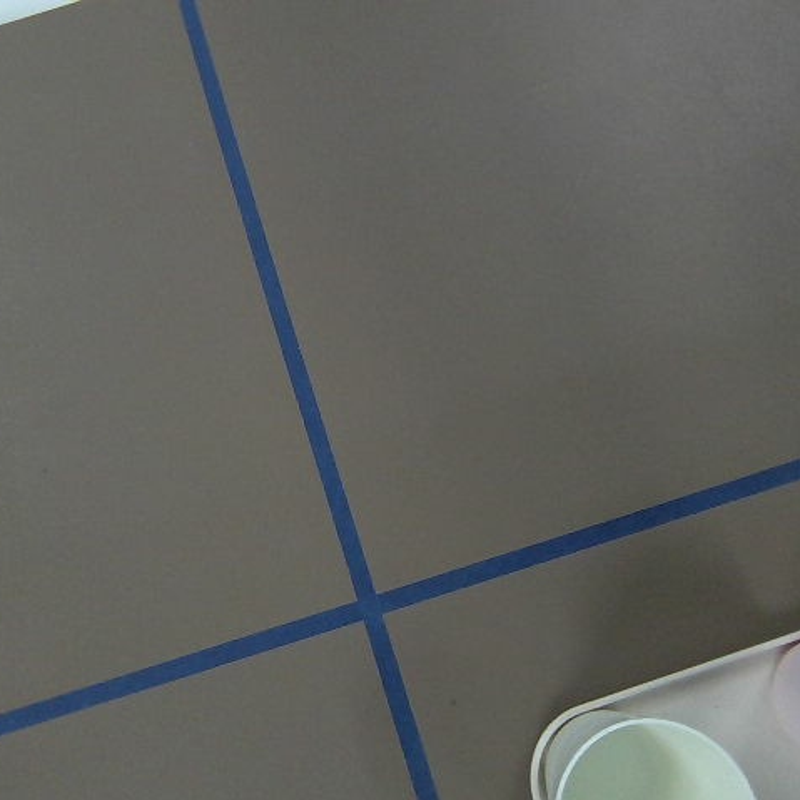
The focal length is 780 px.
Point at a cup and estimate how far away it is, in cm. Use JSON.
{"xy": [607, 755], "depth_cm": 35.3}
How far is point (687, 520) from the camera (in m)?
0.375
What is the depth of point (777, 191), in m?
0.406
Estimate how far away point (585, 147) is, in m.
0.414
